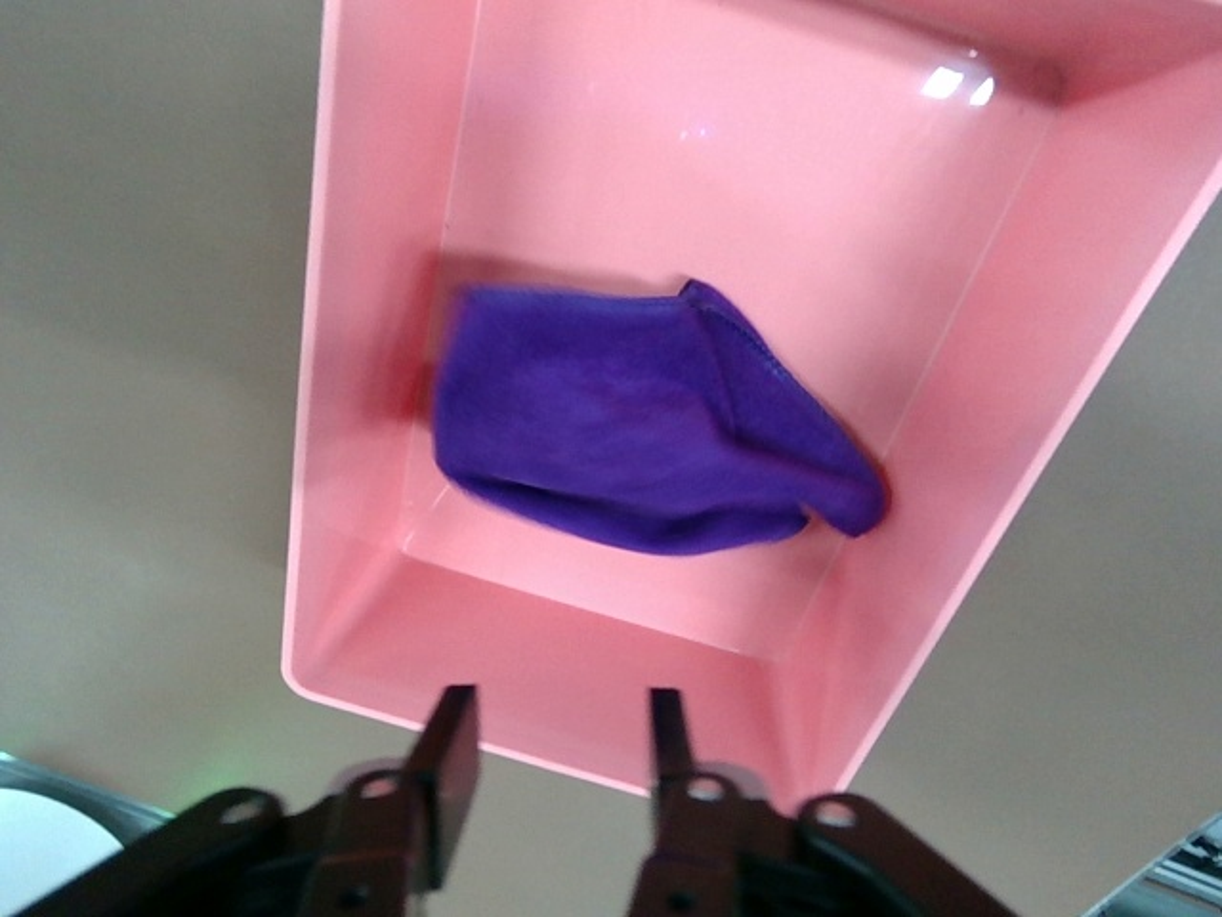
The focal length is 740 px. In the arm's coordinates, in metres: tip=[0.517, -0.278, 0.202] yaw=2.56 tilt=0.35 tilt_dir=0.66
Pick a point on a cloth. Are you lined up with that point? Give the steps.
Cloth: pixel (638, 425)
Going straight down, the gripper lands at: (630, 432)
Offset right in the image ~ 0.003 m
Offset up in the image ~ 0.002 m
Image right, in the arm's axes = (cos(yaw), sin(yaw)) = (cos(2.56), sin(2.56)) = (-0.836, 0.549)
Image up, in the arm's axes = (-sin(yaw), cos(yaw)) = (-0.549, -0.836)
Move = offset right * image right + offset up * image up = 0.003 * (-0.836, 0.549) + 0.002 * (-0.549, -0.836) = (-0.004, 0.000) m
Goal = tip + move = (0.517, -0.278) + (-0.004, 0.000) = (0.513, -0.278) m
Length of the move = sqrt((-0.004)**2 + 0.000**2) = 0.004 m
Lined up (within 0.02 m)? 0.004 < 0.02, so yes
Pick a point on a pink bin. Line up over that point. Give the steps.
Pink bin: pixel (944, 195)
Going straight down, the gripper lands at: (630, 432)
Offset right in the image ~ 0.124 m
Offset up in the image ~ 0.092 m
Image right, in the arm's axes = (cos(yaw), sin(yaw)) = (cos(2.56), sin(2.56)) = (-0.836, 0.549)
Image up, in the arm's axes = (-sin(yaw), cos(yaw)) = (-0.549, -0.836)
Move = offset right * image right + offset up * image up = 0.124 * (-0.836, 0.549) + 0.092 * (-0.549, -0.836) = (-0.154, -0.009) m
Goal = tip + move = (0.517, -0.278) + (-0.154, -0.009) = (0.363, -0.287) m
Length of the move = sqrt((-0.154)**2 + (-0.009)**2) = 0.154 m
Already lined up (within 0.02 m)? 0.154 >= 0.02, so no
